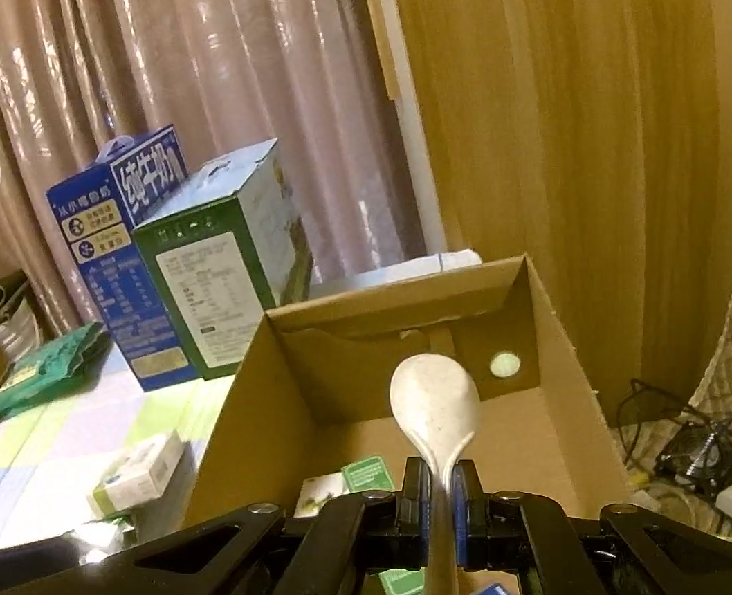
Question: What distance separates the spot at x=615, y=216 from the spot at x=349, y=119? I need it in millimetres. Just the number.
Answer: 887

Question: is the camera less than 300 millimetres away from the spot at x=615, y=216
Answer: No

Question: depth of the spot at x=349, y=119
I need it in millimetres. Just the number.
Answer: 1375

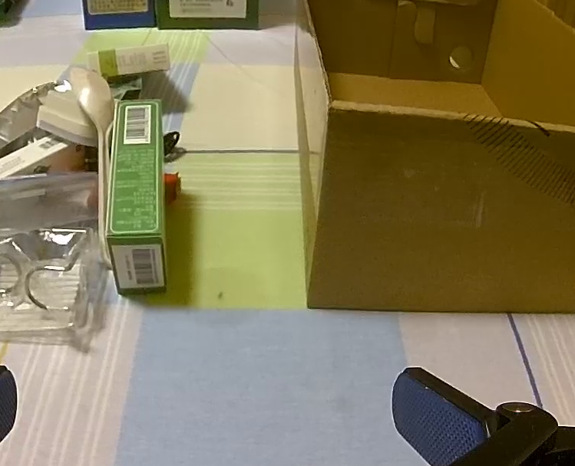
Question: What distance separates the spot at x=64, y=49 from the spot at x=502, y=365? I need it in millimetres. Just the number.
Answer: 565

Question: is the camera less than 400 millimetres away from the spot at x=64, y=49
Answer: No

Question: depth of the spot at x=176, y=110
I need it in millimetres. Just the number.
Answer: 510

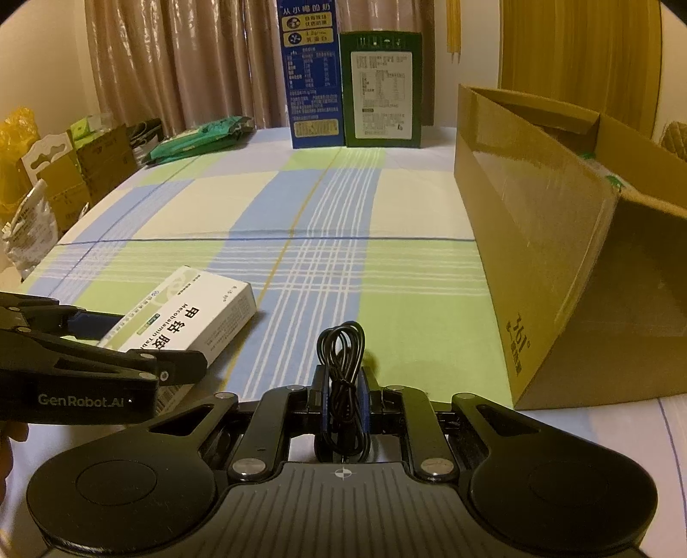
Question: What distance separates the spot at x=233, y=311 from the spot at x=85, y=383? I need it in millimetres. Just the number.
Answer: 123

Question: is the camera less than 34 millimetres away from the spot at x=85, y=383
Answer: No

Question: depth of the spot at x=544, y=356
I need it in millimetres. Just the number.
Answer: 123

